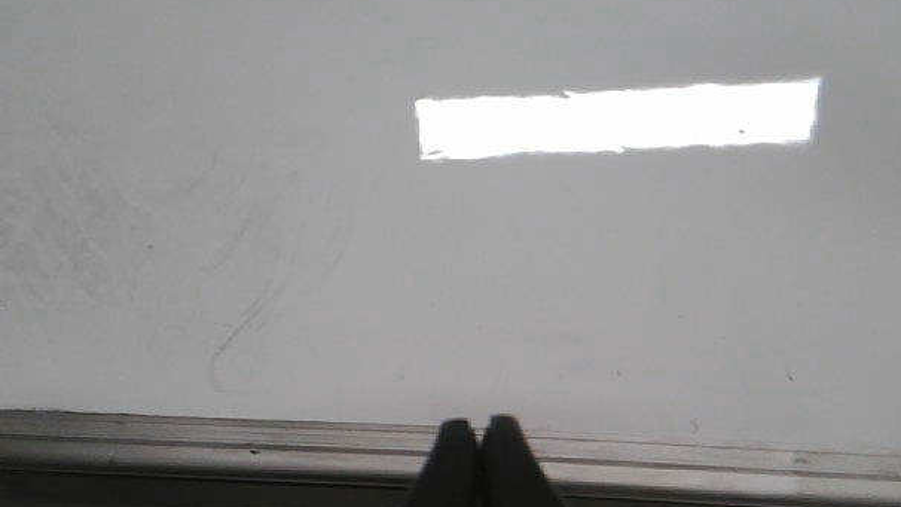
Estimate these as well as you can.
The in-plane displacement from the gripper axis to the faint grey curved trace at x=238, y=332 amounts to 3.8 inches left and 2.1 inches down.
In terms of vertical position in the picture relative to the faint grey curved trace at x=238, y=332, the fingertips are further down.
